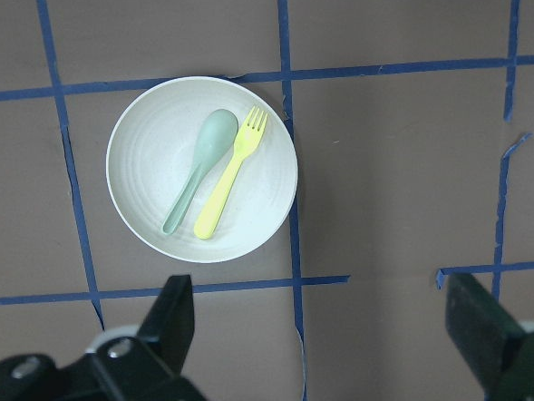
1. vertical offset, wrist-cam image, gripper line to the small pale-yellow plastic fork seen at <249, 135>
up: 1 inch
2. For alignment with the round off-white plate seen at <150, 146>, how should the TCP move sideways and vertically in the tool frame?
left: 7 inches; up: 1 inch
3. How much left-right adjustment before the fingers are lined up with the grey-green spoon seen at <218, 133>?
left: 4 inches
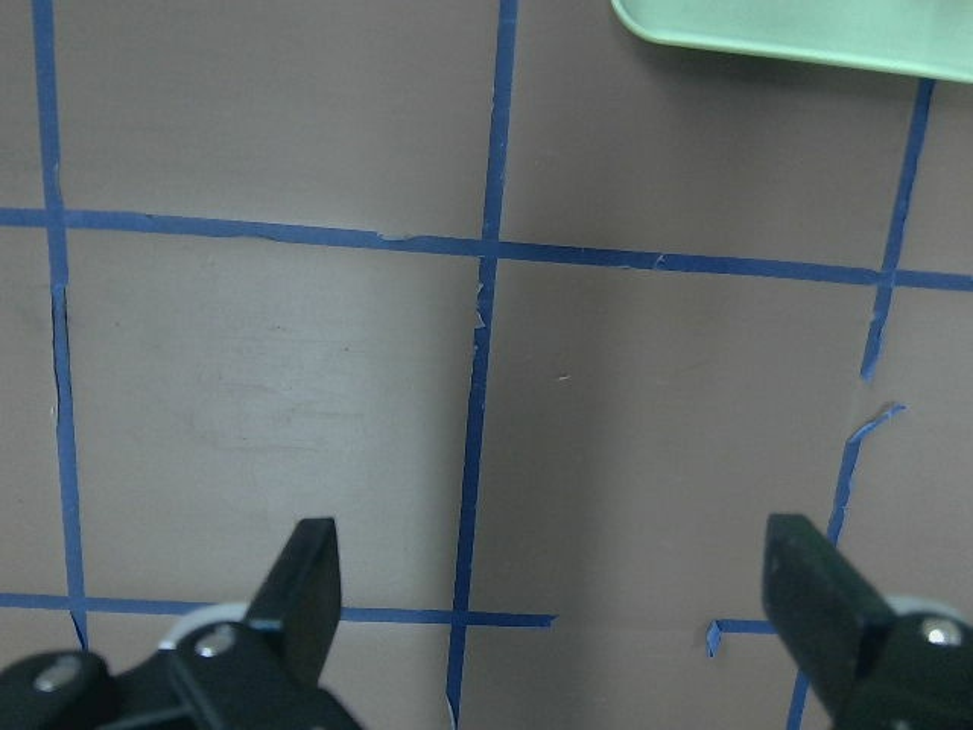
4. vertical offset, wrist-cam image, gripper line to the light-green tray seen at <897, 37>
up: 7 inches
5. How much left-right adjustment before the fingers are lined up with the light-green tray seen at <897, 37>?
right: 8 inches
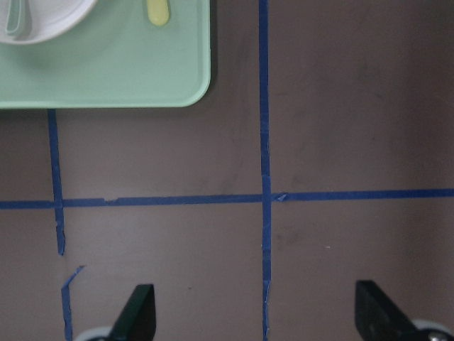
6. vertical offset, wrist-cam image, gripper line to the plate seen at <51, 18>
up: 8 inches
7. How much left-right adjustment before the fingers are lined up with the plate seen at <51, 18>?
left: 8 inches
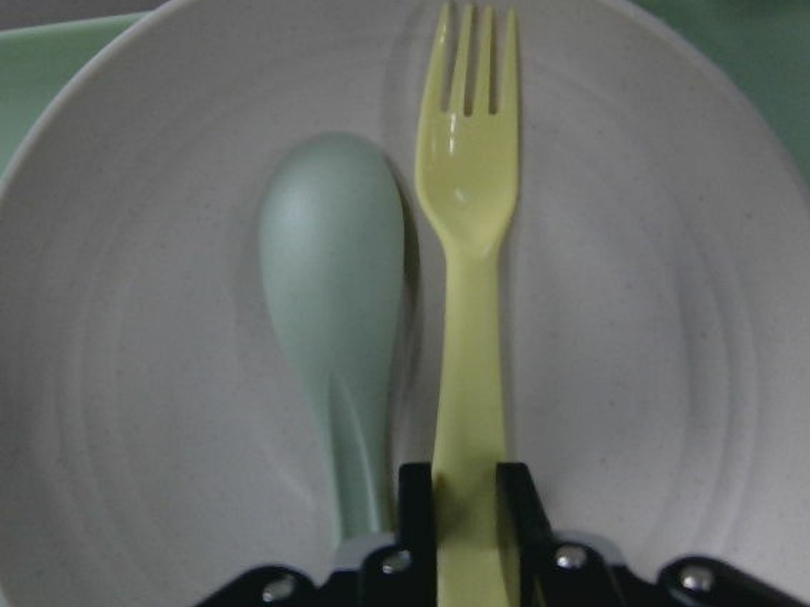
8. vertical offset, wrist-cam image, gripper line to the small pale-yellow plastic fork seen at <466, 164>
up: 3 inches
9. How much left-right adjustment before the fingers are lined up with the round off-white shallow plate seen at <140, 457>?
left: 3 inches
